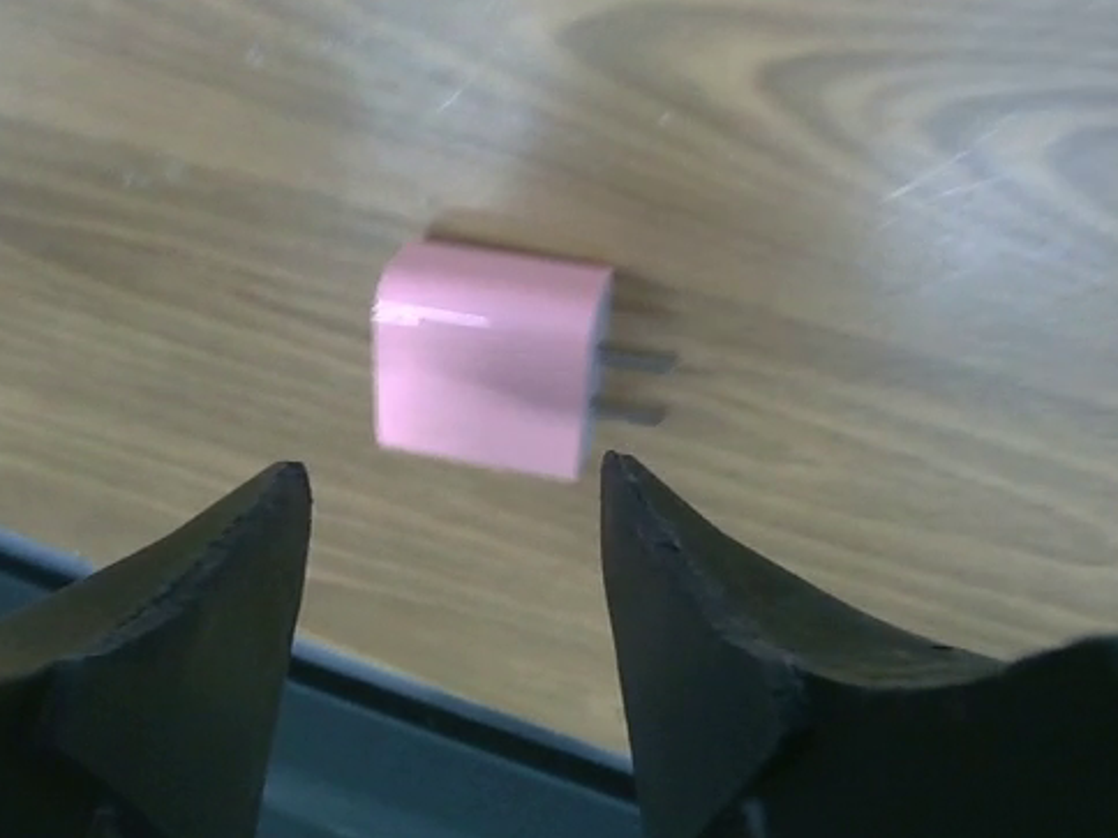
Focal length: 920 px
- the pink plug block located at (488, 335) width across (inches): 1.7
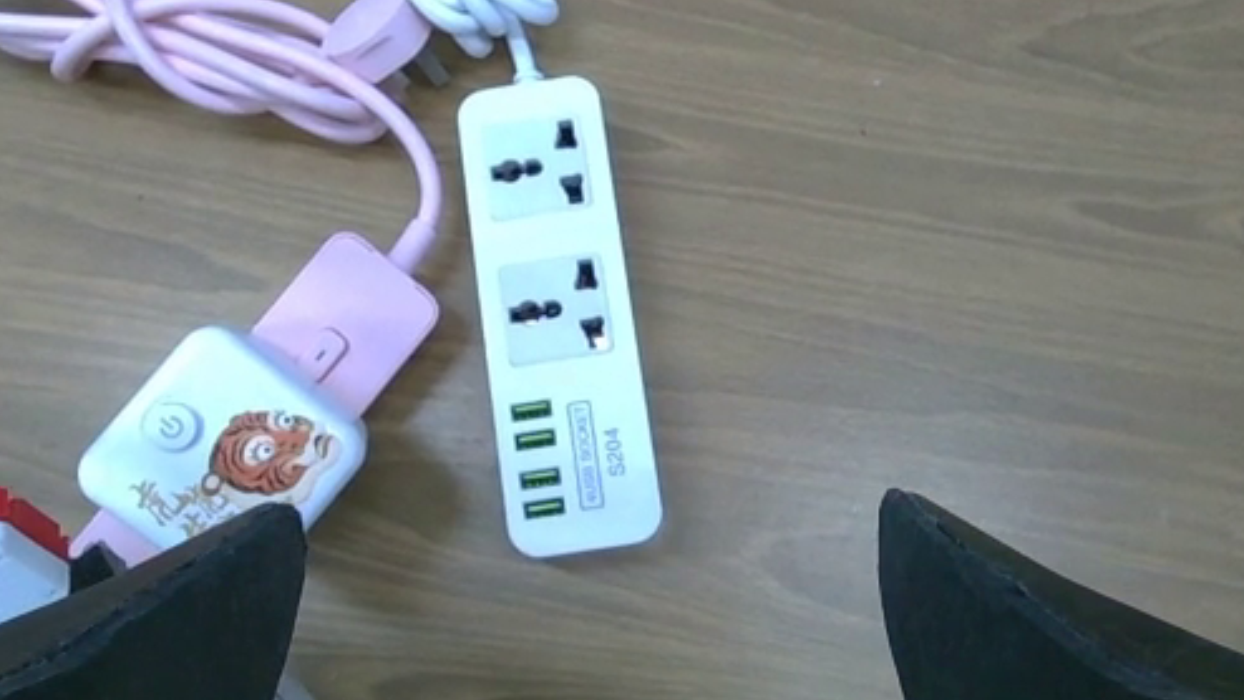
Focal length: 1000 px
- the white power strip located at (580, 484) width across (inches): 1.9
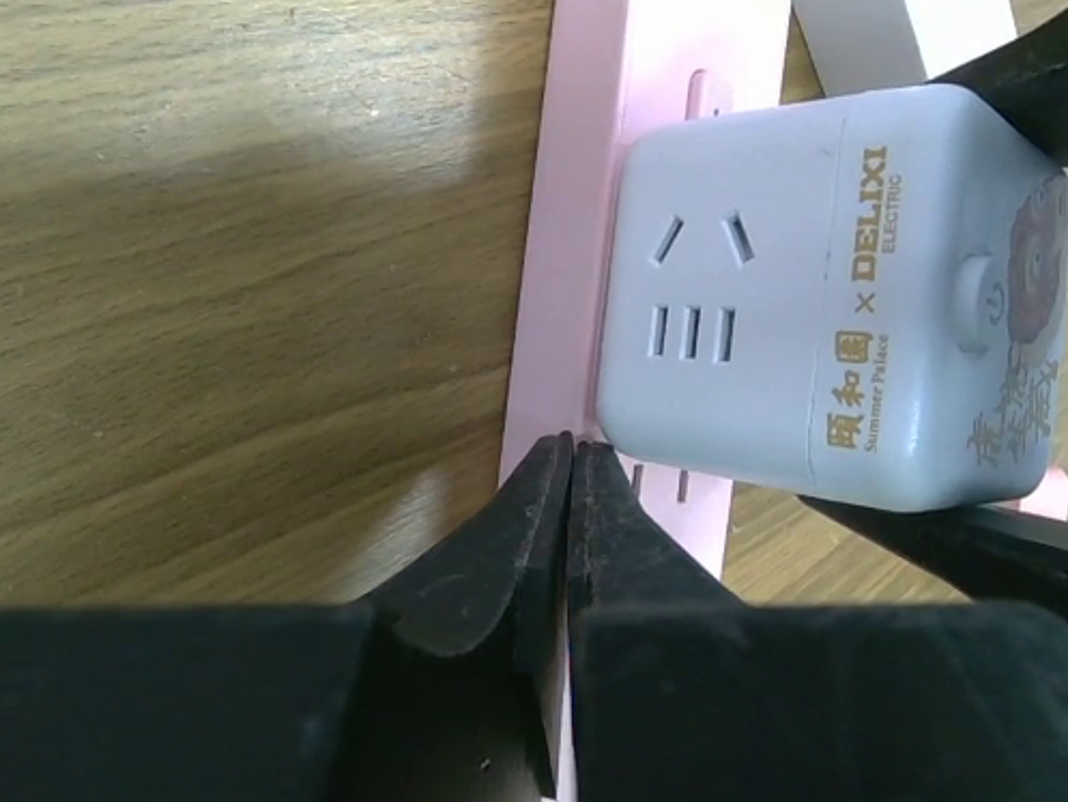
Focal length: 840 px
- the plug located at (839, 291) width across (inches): 2.8
